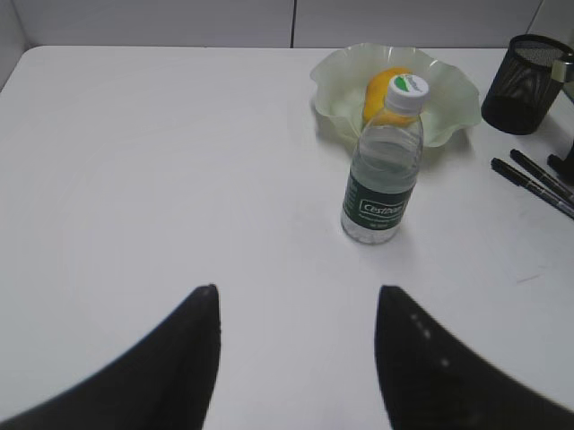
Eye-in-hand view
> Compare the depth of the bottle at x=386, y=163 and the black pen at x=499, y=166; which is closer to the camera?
The bottle
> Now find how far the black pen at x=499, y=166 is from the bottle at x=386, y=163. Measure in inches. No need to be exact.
~9 in
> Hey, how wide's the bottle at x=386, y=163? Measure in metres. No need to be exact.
~0.06 m
